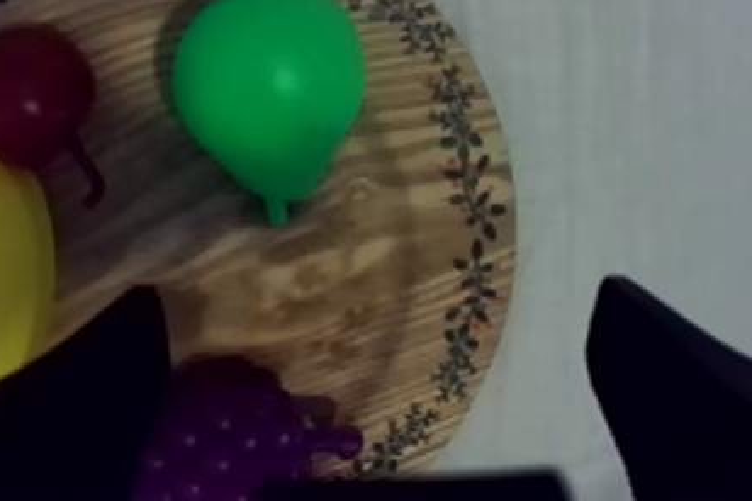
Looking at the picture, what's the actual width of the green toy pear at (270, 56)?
~2.6 in
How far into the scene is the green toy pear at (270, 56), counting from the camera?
~8.2 in
